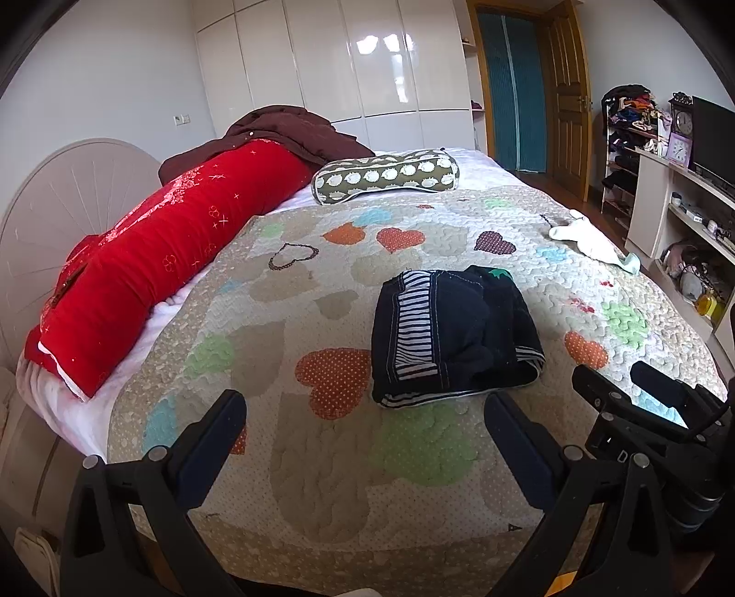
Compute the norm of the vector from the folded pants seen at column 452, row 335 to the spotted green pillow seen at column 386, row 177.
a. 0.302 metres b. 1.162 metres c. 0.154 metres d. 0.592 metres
d.
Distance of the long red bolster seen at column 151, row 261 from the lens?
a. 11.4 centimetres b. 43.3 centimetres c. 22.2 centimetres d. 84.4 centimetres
b.
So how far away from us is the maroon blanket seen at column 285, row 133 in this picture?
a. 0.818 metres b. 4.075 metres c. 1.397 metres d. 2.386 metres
a.
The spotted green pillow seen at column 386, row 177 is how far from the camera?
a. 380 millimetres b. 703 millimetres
b.
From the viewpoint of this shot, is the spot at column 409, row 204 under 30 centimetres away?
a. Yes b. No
b.
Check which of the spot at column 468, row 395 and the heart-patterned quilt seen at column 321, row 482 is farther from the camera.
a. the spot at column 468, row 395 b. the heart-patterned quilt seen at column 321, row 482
a.
